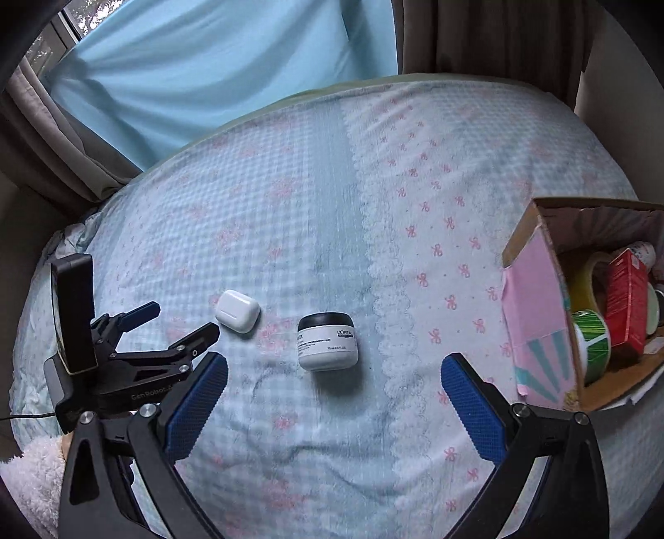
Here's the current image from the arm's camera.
Where in the image do you see the black-lidded white cream jar, and how far from the camera (in m)? If it isn't there, say not visible.
(327,341), 0.21 m
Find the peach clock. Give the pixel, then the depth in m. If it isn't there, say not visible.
not visible
